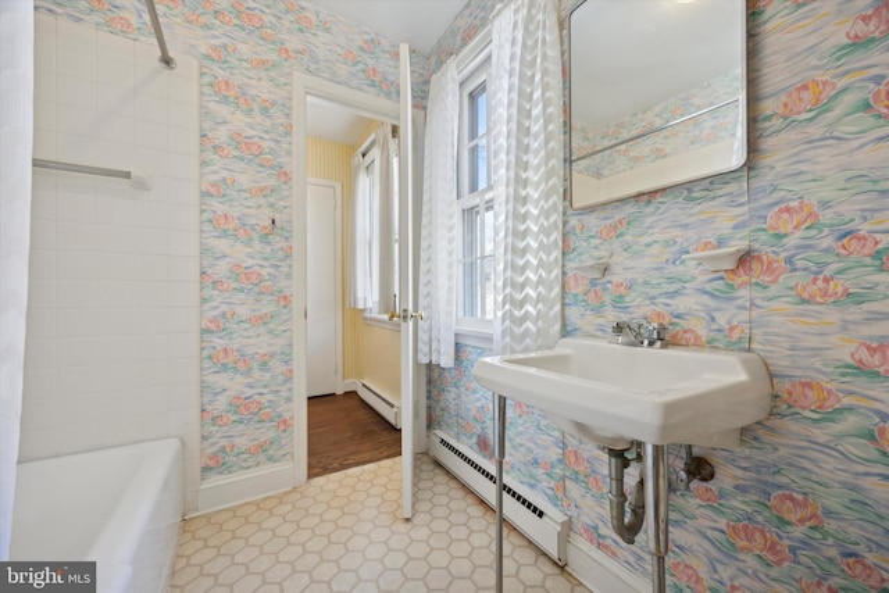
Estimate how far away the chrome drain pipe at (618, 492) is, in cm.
90.7
